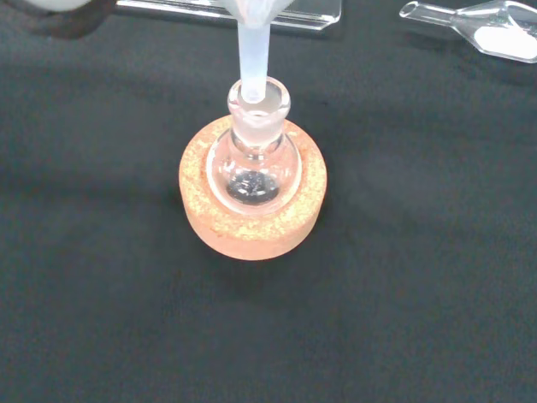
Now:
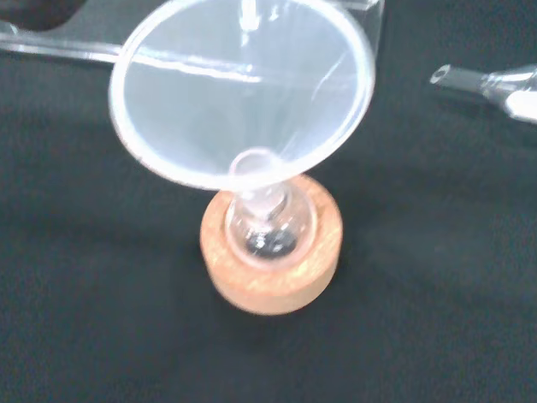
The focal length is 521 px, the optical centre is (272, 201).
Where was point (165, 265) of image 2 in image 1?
[142, 217]
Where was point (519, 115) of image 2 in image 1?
[488, 49]
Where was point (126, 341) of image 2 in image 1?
[110, 297]
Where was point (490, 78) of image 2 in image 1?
[457, 13]
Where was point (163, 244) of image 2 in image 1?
[138, 195]
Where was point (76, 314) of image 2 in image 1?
[51, 273]
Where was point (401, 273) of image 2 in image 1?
[382, 211]
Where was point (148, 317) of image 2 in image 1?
[130, 271]
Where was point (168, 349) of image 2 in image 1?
[155, 302]
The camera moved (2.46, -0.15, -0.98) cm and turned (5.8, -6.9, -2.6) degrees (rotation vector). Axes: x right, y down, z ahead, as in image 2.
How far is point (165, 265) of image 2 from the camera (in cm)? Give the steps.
In image 1: (142, 217)
Lens distortion: small
Corrected for the turn = (142, 217) rotated by (-5.8, 6.9, 2.6) degrees = (205, 265)
Parallax in x = 205 - 165 = 40 px
Pixels from centre = 205 - 272 = -67 px
Depth = (focal length · move right - pixels from centre · move ahead) / parallax = (521 · 2.46 - (-67) · (-0.98)) / 40 = (1281.66 - 65.66) / 40 = 1216 / 40 = 30.4 cm
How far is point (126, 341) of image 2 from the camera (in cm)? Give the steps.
In image 1: (110, 297)
Lens distortion: small
Corrected for the turn = (110, 297) rotated by (-5.8, 6.9, 2.6) degrees = (168, 343)
Parallax in x = 168 - 126 = 42 px
Pixels from centre = 168 - 272 = -104 px
Depth = (focal length · move right - pixels from centre · move ahead) / parallax = (521 · 2.46 - (-104) · (-0.98)) / 42 = (1281.66 - 101.92) / 42 = 1179.74 / 42 = 28.1 cm
